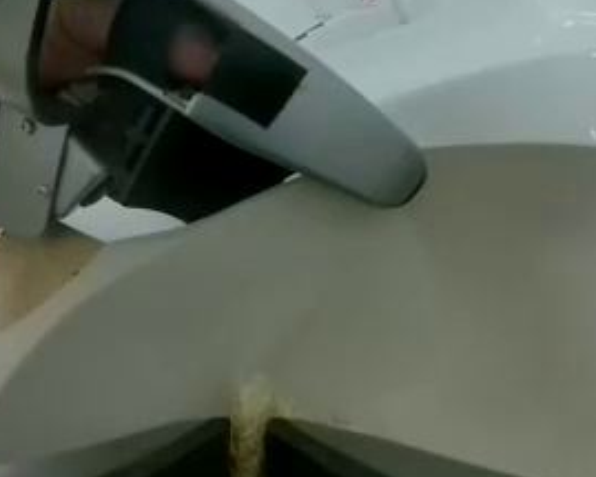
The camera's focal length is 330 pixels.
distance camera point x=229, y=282 I'd estimate 0.123 m.
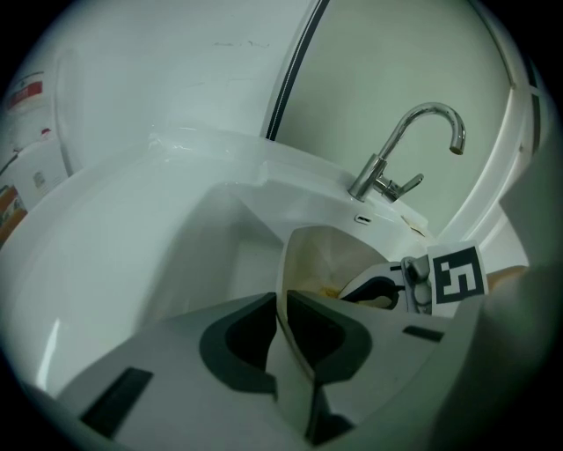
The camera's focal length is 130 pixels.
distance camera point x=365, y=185 I'd estimate 0.266 m.
